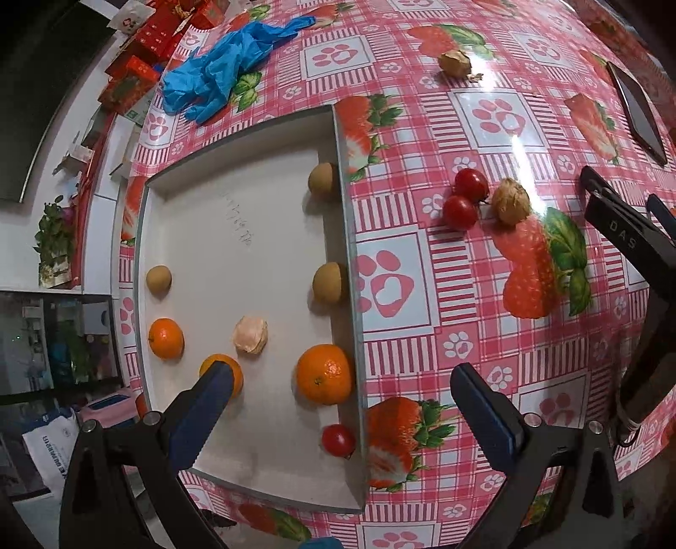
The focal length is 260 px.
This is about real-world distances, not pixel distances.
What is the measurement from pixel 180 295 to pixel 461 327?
244mm

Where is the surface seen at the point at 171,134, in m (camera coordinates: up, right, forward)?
(0.204, -0.223, 0.245)

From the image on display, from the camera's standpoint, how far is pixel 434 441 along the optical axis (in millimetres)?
159

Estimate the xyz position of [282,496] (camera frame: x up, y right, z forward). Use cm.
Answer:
(-17.1, -4.8, 16.0)

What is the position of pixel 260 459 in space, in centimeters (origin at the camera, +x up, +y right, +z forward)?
(-15.5, -7.3, 19.2)

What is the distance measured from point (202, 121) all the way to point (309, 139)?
0.164 metres

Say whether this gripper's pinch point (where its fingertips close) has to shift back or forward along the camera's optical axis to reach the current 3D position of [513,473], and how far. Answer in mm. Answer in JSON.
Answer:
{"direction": "back", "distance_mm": 86}

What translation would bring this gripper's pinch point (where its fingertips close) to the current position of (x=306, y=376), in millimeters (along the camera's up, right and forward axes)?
(-19, -21, 21)

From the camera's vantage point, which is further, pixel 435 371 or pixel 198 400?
pixel 435 371

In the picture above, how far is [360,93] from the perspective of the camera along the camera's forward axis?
0.185 m

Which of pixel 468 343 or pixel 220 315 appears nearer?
pixel 468 343

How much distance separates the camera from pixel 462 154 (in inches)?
6.40

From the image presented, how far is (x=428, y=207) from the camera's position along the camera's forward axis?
16.8 centimetres

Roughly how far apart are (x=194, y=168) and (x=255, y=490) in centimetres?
30.0

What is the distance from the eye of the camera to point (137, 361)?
19.3 cm

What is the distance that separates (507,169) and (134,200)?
1.216ft

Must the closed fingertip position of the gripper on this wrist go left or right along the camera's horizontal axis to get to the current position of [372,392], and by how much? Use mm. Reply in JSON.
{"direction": "right", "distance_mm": 22}

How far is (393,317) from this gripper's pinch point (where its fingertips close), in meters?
0.057

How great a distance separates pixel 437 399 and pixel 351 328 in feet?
0.261

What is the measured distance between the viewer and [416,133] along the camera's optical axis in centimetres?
17.2

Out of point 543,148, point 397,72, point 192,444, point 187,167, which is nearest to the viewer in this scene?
point 192,444

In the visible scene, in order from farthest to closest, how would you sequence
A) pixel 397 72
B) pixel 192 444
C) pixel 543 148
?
pixel 397 72 → pixel 543 148 → pixel 192 444

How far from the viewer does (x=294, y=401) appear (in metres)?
0.185

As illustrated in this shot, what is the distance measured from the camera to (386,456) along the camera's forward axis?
0.168m

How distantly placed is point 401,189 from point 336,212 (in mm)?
50

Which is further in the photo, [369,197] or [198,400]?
[369,197]

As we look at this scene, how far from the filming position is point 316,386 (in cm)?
14.8
